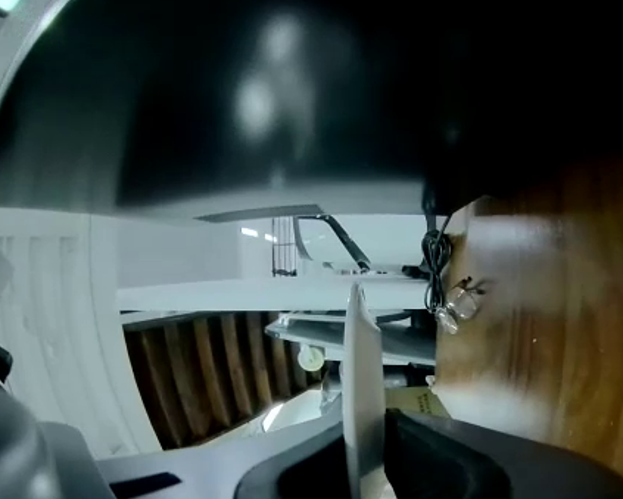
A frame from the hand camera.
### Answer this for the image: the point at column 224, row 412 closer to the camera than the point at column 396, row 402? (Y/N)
N

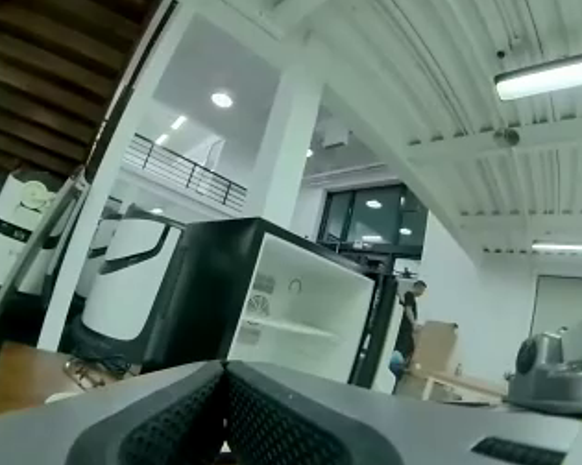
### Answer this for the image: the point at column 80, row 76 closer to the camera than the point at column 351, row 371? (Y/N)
N

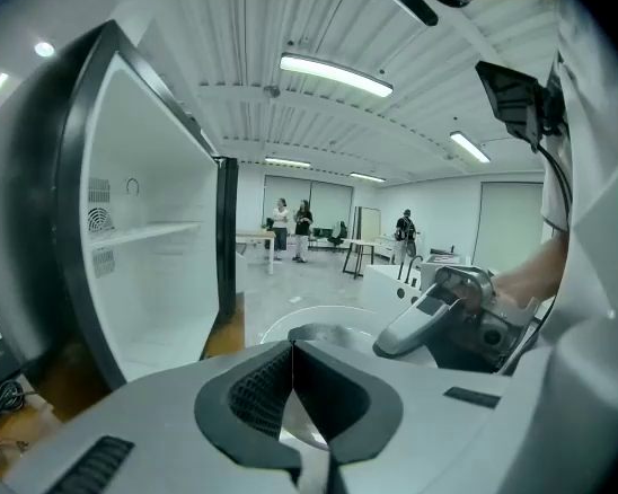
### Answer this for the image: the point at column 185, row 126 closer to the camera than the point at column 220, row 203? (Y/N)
Y

